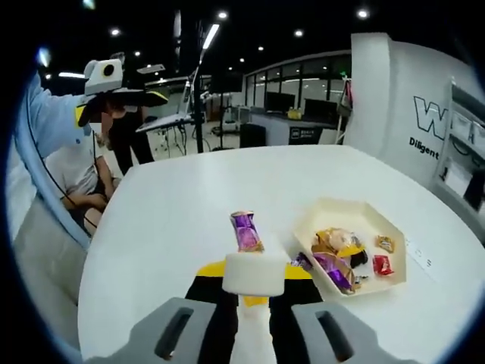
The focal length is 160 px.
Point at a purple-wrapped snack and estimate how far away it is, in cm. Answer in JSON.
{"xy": [241, 219], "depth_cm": 26.0}
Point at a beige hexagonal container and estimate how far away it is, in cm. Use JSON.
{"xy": [356, 216], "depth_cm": 27.6}
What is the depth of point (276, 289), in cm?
5.5
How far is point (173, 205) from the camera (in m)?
0.306
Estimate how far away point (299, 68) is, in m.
3.322
